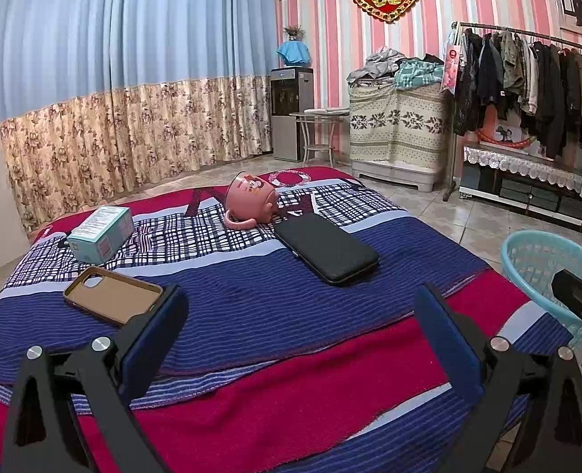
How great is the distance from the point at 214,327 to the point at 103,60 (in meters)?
2.428

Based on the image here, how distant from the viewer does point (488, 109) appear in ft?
5.287

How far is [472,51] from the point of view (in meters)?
1.220

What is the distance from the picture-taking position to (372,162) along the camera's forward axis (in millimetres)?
2125

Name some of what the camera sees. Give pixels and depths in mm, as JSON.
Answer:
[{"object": "teal box", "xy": [101, 233], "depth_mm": 345}, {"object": "bed", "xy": [254, 318], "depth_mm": 273}, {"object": "brown phone case", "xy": [114, 293], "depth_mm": 300}, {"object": "black flat case", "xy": [326, 247], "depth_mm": 359}, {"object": "pink cup", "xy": [250, 202], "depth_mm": 425}]

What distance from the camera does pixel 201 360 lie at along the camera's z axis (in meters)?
0.223

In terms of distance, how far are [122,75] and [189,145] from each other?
3.221 feet

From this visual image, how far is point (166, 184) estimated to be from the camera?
2.371 m

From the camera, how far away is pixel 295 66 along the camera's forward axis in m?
2.512

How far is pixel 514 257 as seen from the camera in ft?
1.258

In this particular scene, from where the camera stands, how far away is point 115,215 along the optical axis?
0.386 meters

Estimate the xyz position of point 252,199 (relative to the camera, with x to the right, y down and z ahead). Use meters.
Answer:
(-0.060, -0.057, 0.424)

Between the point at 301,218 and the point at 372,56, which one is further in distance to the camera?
the point at 372,56

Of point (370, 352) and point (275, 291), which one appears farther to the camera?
point (275, 291)

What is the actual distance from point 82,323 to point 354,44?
2892 mm

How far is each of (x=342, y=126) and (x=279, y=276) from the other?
8.238ft

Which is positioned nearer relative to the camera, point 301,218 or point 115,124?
point 301,218

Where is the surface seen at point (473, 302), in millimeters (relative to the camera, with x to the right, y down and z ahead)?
(202, 79, 254)
